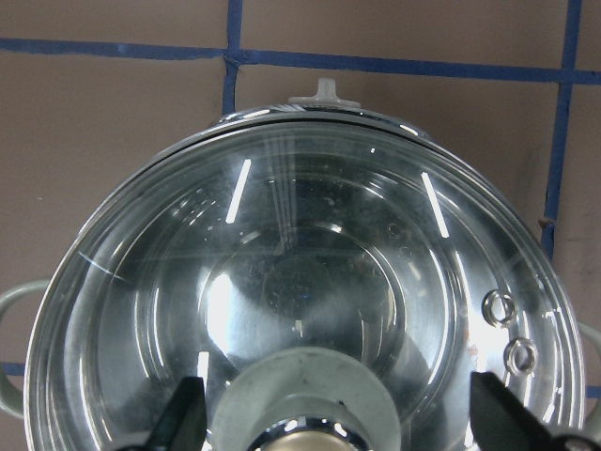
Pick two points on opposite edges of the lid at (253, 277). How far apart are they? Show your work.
Real size ≈ 21.2 cm
Edge pixels: (53, 279), (554, 276)
Size in pixels = sqrt((554 - 53)^2 + (279 - 276)^2) = 501 px
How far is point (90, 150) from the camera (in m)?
0.311
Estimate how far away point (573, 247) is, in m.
0.323
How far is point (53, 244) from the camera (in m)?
0.317
